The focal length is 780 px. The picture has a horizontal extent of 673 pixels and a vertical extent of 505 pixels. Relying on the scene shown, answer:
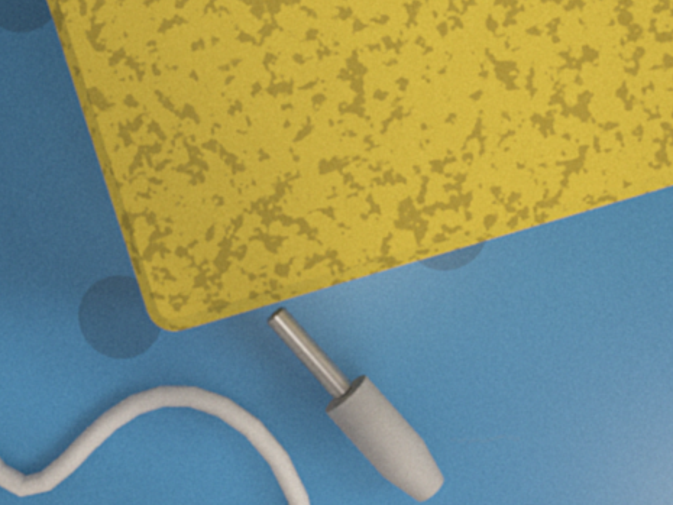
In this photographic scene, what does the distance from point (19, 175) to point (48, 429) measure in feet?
0.145

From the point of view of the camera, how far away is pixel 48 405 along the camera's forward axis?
135 mm

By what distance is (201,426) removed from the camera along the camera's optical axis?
135 mm

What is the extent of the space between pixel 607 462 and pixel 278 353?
59mm

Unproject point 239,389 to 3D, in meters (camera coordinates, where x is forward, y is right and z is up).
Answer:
(0.134, -0.017, -0.024)

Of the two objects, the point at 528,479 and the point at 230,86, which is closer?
the point at 230,86

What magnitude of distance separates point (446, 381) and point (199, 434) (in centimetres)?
4.4

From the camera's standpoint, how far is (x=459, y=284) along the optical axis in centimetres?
13.2

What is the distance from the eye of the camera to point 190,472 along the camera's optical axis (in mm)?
136

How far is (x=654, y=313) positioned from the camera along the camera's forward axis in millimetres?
132

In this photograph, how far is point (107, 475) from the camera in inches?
5.35

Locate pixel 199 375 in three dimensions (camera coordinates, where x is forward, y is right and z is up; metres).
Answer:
(0.134, -0.024, -0.021)

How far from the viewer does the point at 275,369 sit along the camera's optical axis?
13.4cm

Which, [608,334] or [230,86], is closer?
[230,86]

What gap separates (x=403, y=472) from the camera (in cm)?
12.6

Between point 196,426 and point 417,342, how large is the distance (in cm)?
4.1
